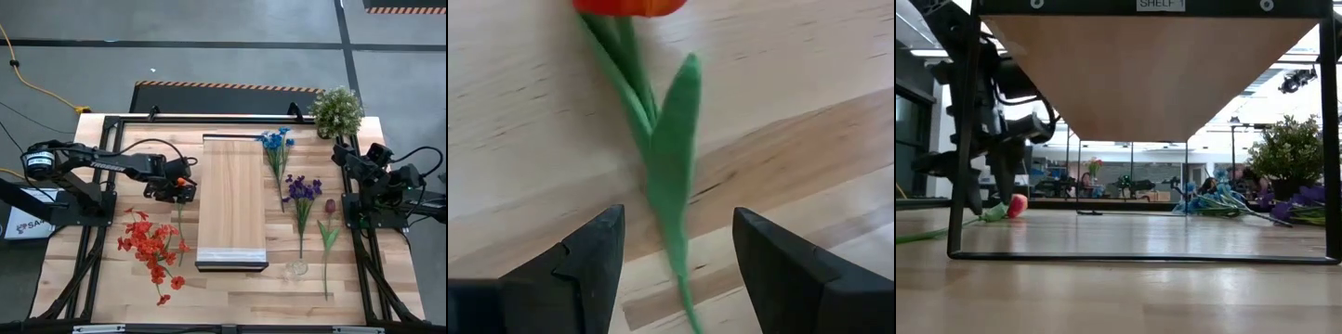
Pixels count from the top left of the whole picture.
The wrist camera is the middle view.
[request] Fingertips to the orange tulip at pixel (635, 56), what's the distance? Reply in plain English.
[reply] Something like 0.059m.
